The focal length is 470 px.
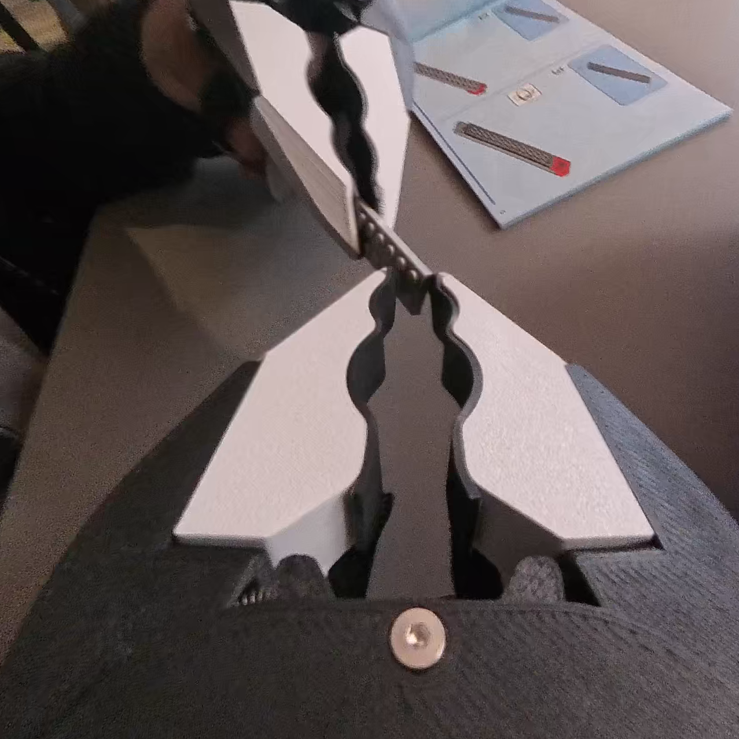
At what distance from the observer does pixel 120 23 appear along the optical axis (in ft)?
0.82

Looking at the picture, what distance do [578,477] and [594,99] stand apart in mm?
245

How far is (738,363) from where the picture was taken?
15.3 centimetres

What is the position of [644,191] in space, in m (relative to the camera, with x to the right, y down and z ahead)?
(0.128, -0.082, 0.195)

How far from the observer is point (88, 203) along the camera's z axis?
35.2cm

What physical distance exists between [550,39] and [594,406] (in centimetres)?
29.3

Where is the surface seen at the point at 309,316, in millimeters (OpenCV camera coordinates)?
(-28, -27, 232)

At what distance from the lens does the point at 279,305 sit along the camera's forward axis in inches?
9.51

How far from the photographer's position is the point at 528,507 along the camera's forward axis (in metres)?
0.07

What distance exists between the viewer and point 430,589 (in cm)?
16.0

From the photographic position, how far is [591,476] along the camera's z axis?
72 mm

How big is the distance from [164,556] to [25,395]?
0.27 meters

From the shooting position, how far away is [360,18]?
187 mm

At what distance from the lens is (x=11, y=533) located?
0.768 ft

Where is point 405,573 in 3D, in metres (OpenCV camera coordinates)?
(0.014, 0.067, 0.165)
